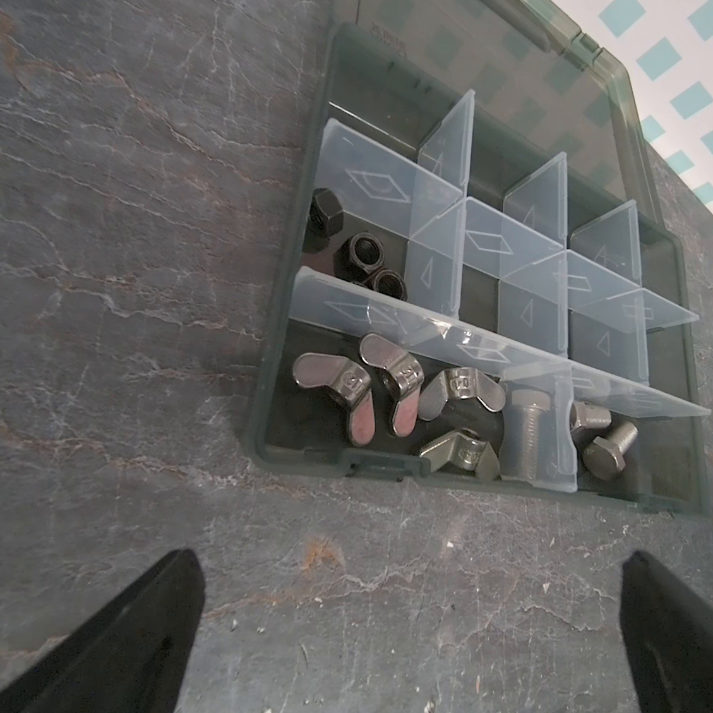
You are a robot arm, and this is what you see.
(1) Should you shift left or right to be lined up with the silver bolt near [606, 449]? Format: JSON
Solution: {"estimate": "right"}
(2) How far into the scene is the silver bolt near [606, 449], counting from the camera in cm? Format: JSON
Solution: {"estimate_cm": 28.1}
